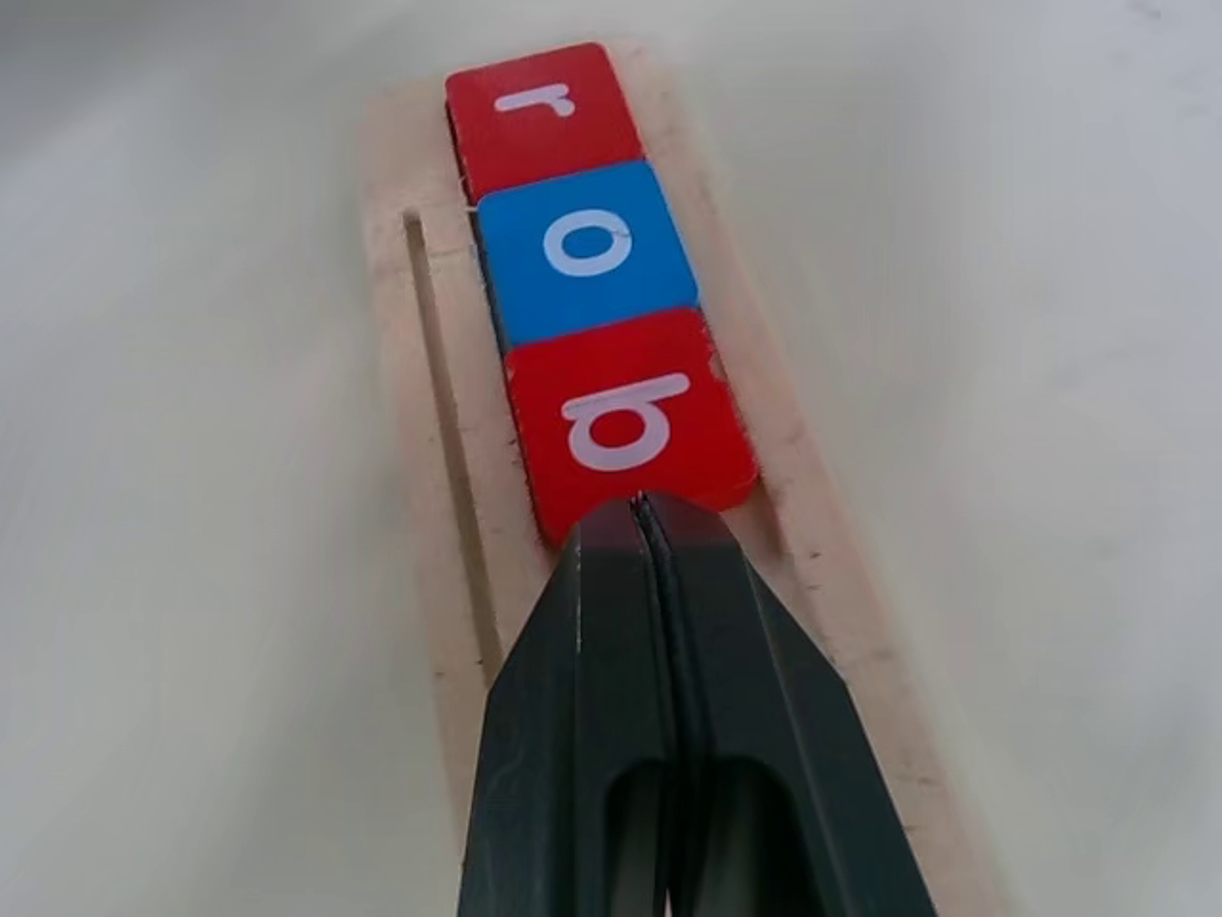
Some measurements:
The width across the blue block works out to 3 cm.
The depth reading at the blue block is 12 cm.
